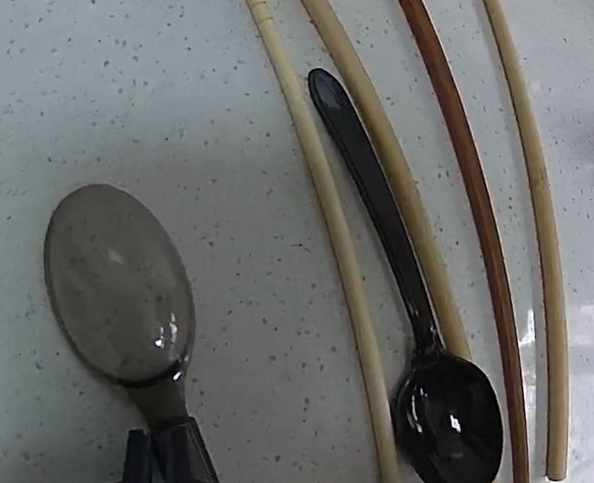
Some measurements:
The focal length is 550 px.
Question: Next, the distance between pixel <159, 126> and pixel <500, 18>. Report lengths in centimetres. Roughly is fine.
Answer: 14 centimetres.

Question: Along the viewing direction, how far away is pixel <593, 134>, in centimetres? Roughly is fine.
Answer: 20 centimetres.

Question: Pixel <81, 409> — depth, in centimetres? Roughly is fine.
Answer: 12 centimetres.

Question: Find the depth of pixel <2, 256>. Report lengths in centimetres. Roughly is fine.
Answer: 12 centimetres.

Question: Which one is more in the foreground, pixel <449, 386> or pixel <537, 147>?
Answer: Pixel <449, 386>.

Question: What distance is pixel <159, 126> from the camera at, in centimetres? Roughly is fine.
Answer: 14 centimetres.

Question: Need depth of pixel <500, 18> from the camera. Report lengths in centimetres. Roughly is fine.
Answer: 19 centimetres.

